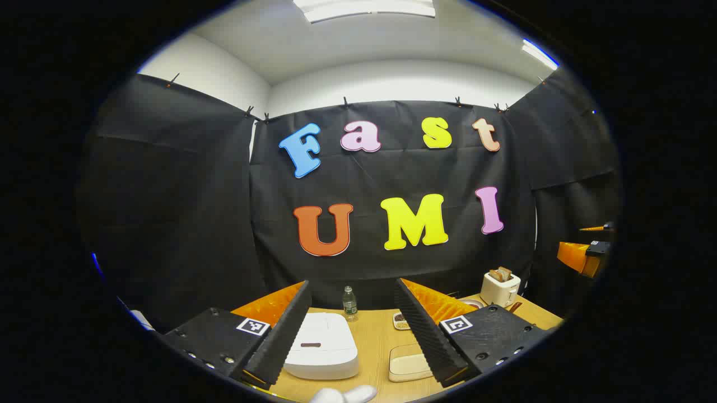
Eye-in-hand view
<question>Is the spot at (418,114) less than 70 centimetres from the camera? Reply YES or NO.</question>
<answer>NO.</answer>
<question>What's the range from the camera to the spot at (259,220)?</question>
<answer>88.4 centimetres.</answer>
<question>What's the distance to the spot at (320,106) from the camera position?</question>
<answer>101.5 centimetres.</answer>
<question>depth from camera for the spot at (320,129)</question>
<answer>96.2 centimetres.</answer>
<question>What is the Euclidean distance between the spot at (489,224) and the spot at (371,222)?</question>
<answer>65.1 centimetres.</answer>
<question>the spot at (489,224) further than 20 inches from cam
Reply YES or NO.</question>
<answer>YES.</answer>
